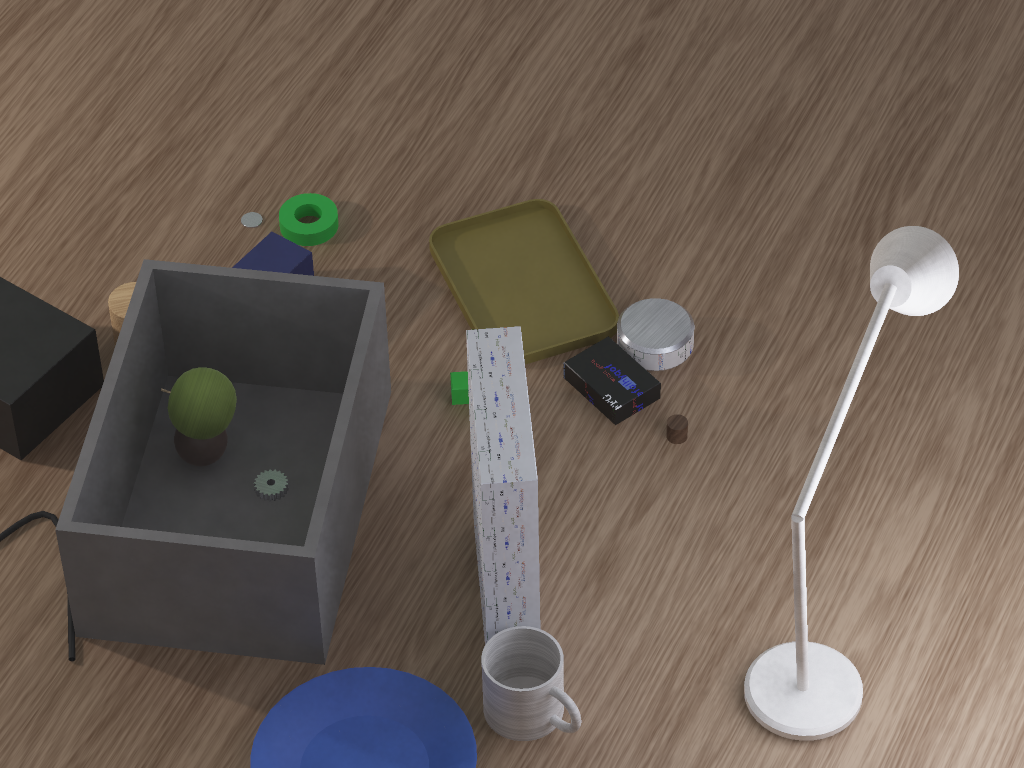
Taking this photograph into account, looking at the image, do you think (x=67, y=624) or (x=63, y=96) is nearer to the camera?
(x=67, y=624)

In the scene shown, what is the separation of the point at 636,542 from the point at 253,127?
78.1 centimetres

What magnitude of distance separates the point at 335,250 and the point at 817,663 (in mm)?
798

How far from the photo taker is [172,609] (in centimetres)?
319.4

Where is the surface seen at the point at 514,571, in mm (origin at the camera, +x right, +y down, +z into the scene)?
(2, 182, 3089)

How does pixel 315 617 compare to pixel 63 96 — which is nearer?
pixel 315 617

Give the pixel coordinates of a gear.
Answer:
(273, 480)

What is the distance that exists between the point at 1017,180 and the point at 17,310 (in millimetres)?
1159

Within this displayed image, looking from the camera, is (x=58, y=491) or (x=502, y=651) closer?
(x=502, y=651)

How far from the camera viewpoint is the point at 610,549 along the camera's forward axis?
10.890 ft

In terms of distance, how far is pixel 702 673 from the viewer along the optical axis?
10.521 ft

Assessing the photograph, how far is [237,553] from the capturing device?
10.208ft

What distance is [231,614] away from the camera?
3.185 m

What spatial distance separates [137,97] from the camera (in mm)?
3809

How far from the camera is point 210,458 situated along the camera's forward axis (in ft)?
11.073

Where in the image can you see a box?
(612, 380)

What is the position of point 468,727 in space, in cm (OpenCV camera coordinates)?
(-4.3, 34.0, 314.0)

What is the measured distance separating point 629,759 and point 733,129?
3.029 ft

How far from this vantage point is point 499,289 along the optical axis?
3576 mm
